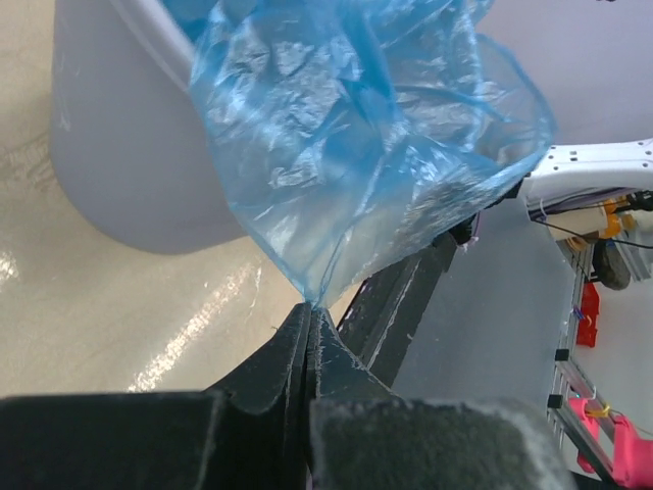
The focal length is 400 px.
What depth would a depth sensor at the camera report for point (504, 30) in centimeters? Digits only.
Answer: 73.5
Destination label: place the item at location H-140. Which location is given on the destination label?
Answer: The location given on the destination label is H-140.
Tell me the distance from the viewpoint to point (235, 289). Answer in centimeters. Digits only.
Answer: 41.4
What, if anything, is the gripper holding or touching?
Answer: The gripper is holding the edge of a translucent blue plastic bag.
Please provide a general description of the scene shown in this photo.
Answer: A dark gripper is in the foreground, with a translucent blue plastic bag above its tips and a grey bin standing on a shiny beige floor. On the right are a white robotic arm part, some cables and a metal frame with red and pink objects near it.
Which object, point (322, 186) or the bin wall at (112, 153), has more distance to the camera?
Answer: bin wall at (112, 153)
Which has the larger depth value, point (433, 311) or point (525, 34)?
Answer: point (525, 34)
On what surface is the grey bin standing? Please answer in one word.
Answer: Floor
